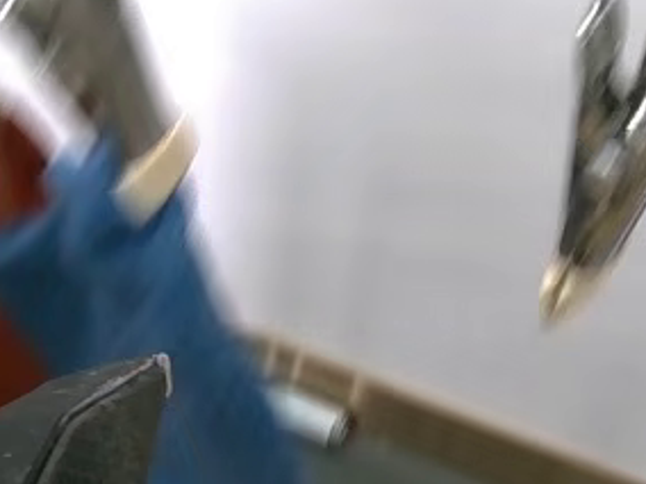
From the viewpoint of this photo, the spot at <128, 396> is 9.2 cm away.
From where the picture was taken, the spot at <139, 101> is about 23.0 cm away.
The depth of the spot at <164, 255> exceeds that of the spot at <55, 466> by 15.5 cm.
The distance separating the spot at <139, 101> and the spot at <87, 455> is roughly 16.1 cm.
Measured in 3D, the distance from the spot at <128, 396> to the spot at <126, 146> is 14.7 cm.
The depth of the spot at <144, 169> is 23.0 cm.
